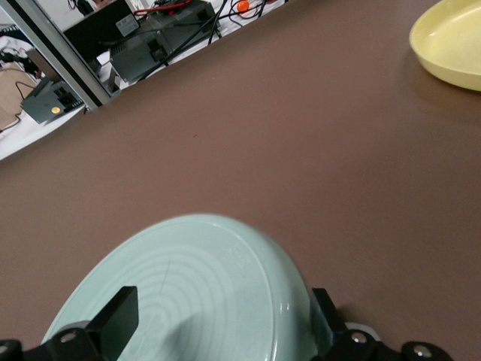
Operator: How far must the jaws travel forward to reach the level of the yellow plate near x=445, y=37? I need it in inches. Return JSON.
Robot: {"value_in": 4.4}
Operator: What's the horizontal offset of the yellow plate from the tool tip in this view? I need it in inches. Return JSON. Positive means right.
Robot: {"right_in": 7.6}
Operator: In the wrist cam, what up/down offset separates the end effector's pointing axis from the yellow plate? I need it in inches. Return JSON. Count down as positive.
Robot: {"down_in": -7.3}
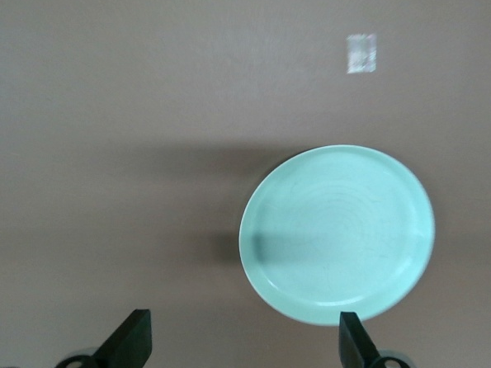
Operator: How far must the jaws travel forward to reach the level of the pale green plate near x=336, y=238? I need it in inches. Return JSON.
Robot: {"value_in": 6.3}
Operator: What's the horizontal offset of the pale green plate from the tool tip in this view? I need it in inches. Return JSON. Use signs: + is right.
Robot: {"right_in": 3.1}
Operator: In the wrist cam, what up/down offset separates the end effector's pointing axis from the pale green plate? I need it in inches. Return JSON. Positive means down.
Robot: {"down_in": -0.3}
